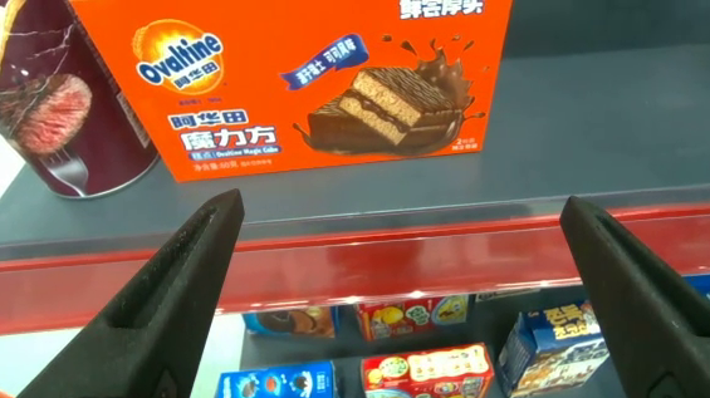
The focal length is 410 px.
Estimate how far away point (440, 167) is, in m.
0.219
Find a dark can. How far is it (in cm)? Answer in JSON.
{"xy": [44, 92], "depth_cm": 18.0}
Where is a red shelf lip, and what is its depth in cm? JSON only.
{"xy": [659, 212], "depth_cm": 19.8}
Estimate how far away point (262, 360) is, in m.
0.561
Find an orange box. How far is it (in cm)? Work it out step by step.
Position in the image: (275, 86)
Edge pixels: (123, 91), (493, 91)
Size in the image = 493 − 123 = 370 px
Physical size ≈ 16.8 cm
Depth = focal length × physical size / size in the image = 410 × 16.8 / 370 = 18.6 cm
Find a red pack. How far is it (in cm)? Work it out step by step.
Position in the image: (390, 319)
Edge pixels: (359, 322), (467, 312)
Size in the image = √((467 − 359)² + (322 − 312)²) = 108 px
Physical size ≈ 14.6 cm
Depth = focal length × physical size / size in the image = 410 × 14.6 / 108 = 55.4 cm
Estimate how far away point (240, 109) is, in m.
0.191
